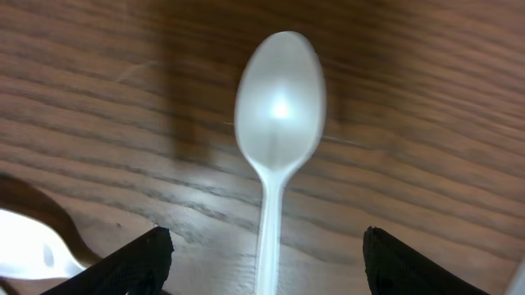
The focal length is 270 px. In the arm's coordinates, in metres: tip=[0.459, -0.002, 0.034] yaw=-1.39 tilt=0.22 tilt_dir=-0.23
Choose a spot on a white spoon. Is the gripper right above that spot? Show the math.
White spoon: at (37, 258)
Going straight down, the gripper lands at: (255, 192)
Gap right in the image ≈ -0.107 m
Gap up in the image ≈ -0.030 m
Image right, in the arm's axes = (cos(yaw), sin(yaw)) = (cos(-1.39), sin(-1.39)) = (0.180, -0.984)
Image up, in the arm's axes = (-sin(yaw), cos(yaw)) = (0.984, 0.180)
Move = gap right × image right + gap up × image up = -0.107 × (0.180, -0.984) + (-0.030) × (0.984, 0.180) = (-0.049, 0.100) m
Goal = tip + move = (0.459, -0.002) + (-0.049, 0.100) = (0.410, 0.098) m
Length of the move = √((-0.049)² + 0.100²) = 0.111 m
Lined up (within 0.02 m)? 0.111 ≥ 0.02, so no
